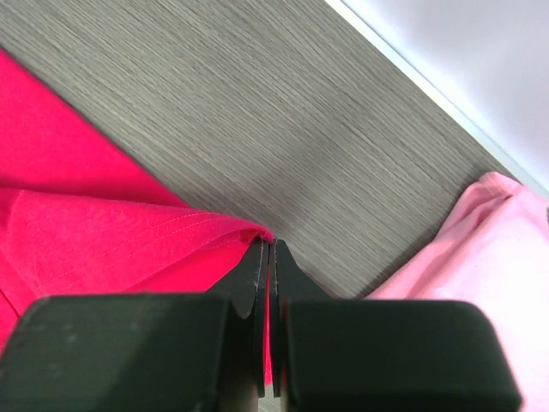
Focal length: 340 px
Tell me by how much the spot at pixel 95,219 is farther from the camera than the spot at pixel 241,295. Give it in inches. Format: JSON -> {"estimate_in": 4.7}
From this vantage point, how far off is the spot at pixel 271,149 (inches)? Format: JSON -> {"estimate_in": 9.4}
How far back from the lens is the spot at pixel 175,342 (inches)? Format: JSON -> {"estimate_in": 1.3}
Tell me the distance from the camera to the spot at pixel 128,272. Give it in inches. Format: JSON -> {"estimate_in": 8.0}
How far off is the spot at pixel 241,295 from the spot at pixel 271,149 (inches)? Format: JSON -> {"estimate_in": 6.7}
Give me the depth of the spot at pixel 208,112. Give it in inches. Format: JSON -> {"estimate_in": 9.2}
